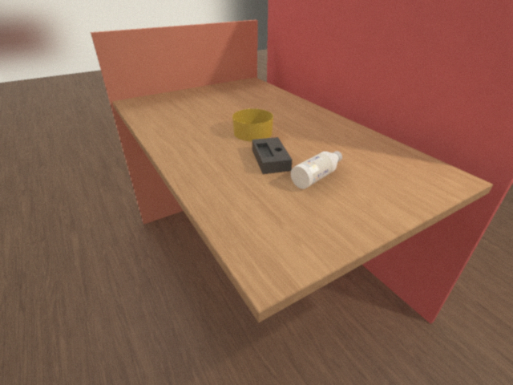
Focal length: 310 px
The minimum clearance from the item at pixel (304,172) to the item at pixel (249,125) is 23 cm.
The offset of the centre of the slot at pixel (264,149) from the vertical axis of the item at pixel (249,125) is 20 cm.
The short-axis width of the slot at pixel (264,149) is 3 cm.
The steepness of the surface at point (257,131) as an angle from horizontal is 87°.
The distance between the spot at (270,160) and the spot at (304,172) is 12 cm.
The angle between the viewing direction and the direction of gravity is 55°.
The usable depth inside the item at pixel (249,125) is 6 cm.
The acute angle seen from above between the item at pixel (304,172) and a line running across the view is 43°.
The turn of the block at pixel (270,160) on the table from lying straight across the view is 78°.
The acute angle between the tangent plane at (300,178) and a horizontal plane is 90°.
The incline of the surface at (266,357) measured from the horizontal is 0°.
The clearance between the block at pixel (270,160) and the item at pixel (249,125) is 6 cm.
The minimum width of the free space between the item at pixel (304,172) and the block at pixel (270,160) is 4 cm.
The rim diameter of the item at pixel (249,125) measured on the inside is 13 cm.
